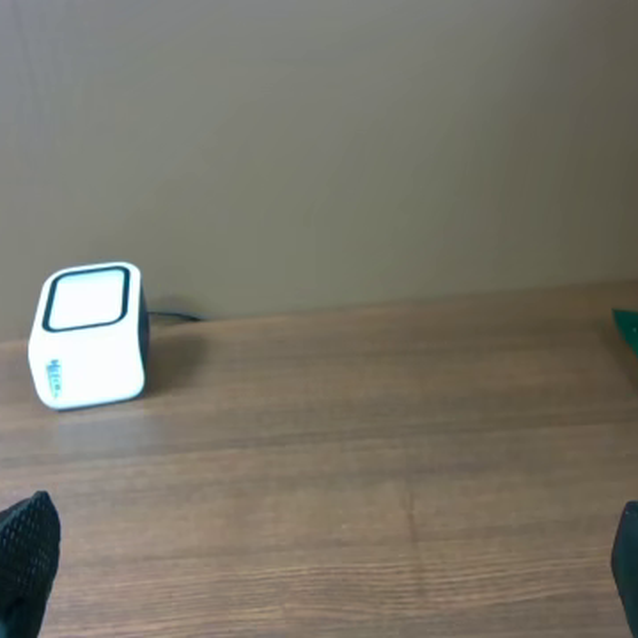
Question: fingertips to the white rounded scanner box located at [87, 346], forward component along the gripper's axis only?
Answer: about 349 mm

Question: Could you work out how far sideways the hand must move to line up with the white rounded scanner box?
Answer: left by 209 mm

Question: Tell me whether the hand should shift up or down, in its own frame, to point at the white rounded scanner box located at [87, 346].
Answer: down

